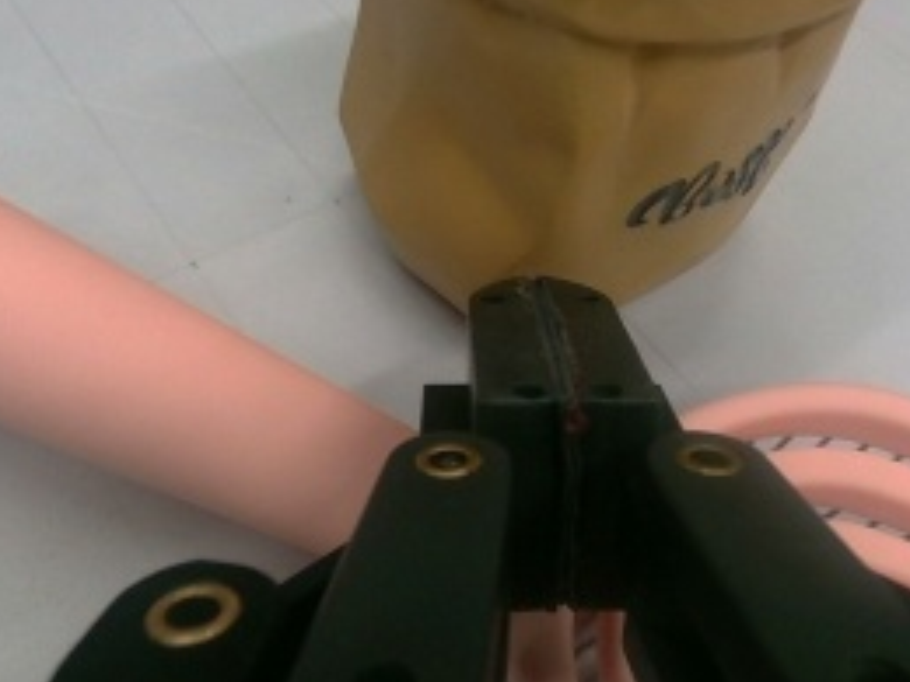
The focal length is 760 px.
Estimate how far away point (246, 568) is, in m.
0.065
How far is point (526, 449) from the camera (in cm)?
8.3
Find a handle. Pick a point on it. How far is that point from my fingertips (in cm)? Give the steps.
Where the fingertips would meet: pixel (527, 359), depth ~ 10.8 cm
Handle: pixel (82, 375), depth ~ 9.6 cm
Ahead = object depth - fingertip depth = 9.6 - 10.8 = -1.2 cm
Right of the fingertips ~ -5.7 cm
Down from the fingertips ~ 0.3 cm
Straight-line distance = sqrt(ahead**2 + right**2 + down**2) = sqrt((-1.2)**2 + (-5.7)**2 + 0.3**2) = 5.8 cm
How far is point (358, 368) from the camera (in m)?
0.133
